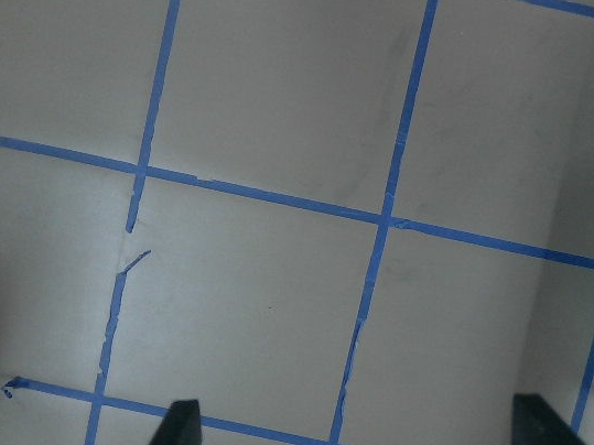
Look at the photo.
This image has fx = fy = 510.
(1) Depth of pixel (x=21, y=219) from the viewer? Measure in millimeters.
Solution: 524
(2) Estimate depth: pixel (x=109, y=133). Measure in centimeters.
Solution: 51.3
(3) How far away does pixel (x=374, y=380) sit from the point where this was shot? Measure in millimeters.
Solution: 522
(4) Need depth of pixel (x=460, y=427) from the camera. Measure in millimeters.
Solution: 522
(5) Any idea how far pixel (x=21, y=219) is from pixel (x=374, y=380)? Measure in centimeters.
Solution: 39.3
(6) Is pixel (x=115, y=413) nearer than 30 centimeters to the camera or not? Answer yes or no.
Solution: no
